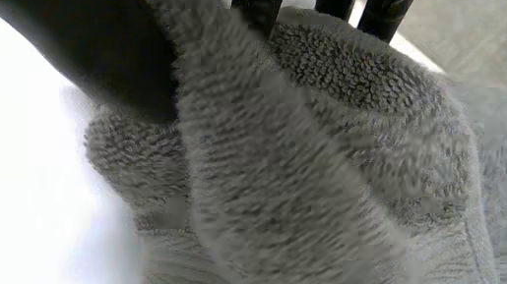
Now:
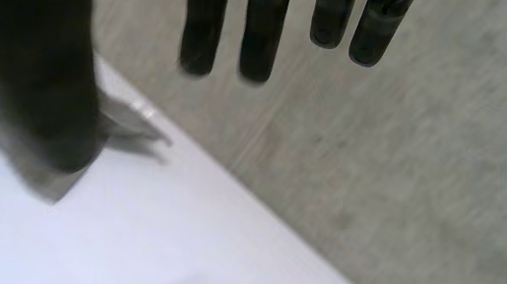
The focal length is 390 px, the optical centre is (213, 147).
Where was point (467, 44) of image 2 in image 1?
out of view
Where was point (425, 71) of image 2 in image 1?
out of view
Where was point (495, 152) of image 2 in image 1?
out of view
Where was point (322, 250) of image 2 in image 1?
out of view
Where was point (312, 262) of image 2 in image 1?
out of view
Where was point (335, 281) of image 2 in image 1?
out of view
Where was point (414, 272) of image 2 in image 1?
out of view
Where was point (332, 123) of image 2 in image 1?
out of view
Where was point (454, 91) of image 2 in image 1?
out of view
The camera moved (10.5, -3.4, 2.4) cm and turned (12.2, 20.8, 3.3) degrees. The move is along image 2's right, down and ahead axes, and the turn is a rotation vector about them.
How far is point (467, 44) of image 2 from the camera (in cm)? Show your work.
Same point in image 1: out of view, so can't triangulate
Estimated depth: about 54.0 cm
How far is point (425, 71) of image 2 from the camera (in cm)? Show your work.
Same point in image 1: out of view, so can't triangulate
Estimated depth: about 56.6 cm
